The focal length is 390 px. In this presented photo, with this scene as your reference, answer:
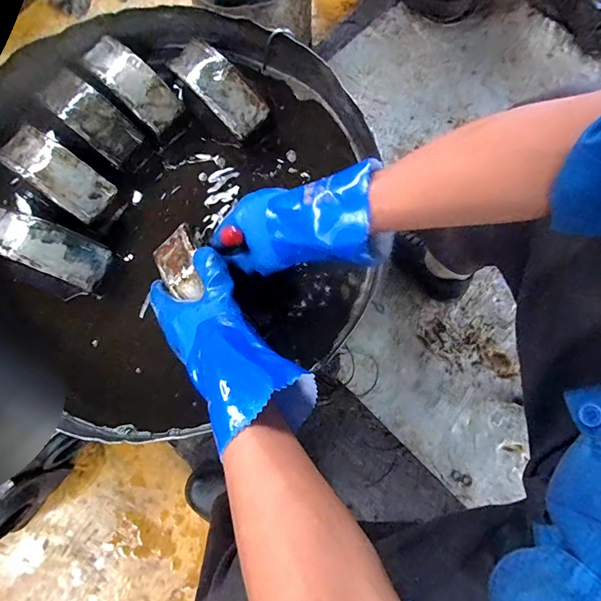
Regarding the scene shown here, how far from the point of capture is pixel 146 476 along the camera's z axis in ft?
2.587

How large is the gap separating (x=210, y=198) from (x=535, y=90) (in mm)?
983

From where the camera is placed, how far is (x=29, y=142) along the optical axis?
499 millimetres

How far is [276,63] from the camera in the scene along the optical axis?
58.0 centimetres

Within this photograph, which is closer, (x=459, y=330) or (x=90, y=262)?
(x=90, y=262)

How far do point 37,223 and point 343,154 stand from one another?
1.343 feet

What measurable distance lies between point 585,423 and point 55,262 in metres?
0.585

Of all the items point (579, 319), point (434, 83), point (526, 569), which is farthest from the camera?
point (434, 83)

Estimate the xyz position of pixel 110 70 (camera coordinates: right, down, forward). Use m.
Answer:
(-0.252, -0.306, 0.516)

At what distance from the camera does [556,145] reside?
26.0 cm

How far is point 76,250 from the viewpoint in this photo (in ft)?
1.583

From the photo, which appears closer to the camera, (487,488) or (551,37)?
(487,488)

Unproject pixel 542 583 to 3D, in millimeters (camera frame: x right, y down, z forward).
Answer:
(132, 154, 211)

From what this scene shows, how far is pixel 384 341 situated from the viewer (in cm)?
82.2

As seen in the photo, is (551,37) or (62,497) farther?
(551,37)

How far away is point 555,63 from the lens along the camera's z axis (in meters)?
1.014

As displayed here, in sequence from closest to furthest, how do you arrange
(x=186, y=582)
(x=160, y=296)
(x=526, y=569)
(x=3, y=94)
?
(x=526, y=569) < (x=160, y=296) < (x=3, y=94) < (x=186, y=582)

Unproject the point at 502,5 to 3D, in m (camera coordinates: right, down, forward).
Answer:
(0.535, -0.781, 1.028)

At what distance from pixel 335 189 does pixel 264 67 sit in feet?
1.126

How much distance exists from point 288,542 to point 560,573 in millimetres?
156

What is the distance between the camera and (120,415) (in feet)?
1.879

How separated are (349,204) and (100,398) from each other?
0.460 metres

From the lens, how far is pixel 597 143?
232mm
